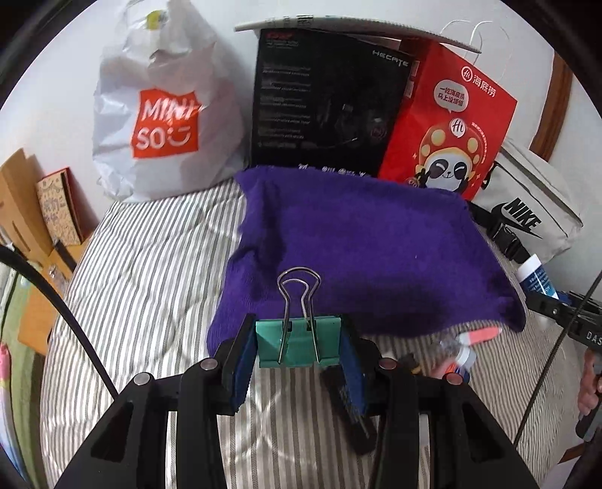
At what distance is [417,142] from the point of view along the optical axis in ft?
0.94

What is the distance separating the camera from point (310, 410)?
151 mm

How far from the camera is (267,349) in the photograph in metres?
0.11

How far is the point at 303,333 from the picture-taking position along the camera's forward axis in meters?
0.11

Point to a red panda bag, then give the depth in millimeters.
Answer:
(448, 124), 256 millimeters

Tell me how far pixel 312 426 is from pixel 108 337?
19.9 cm

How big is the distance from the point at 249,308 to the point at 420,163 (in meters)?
0.34

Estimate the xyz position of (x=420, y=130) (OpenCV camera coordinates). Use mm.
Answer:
(186, -197, 271)

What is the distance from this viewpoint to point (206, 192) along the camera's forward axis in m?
0.30

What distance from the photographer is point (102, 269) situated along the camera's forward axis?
0.658 feet

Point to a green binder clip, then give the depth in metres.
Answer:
(297,344), 0.106 metres

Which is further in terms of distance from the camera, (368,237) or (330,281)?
(368,237)

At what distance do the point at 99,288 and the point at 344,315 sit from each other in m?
0.25

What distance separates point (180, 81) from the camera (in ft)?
0.49

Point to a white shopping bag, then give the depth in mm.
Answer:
[166,113], 180 mm

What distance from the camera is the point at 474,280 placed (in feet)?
0.83

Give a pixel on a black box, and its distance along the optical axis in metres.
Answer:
[331,101], 0.256 metres

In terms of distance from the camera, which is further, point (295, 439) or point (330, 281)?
point (330, 281)

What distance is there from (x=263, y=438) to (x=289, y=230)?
21.2cm

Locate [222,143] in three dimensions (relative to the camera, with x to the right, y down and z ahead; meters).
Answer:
(-0.097, -0.153, 0.262)

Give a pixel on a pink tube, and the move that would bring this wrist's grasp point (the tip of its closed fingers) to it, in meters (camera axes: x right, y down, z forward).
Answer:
[484,334], offset (0.216, 0.050, 0.062)

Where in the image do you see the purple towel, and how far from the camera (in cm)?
(358,255), 25.2 cm

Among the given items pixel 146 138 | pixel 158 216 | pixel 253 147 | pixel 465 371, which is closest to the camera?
pixel 465 371
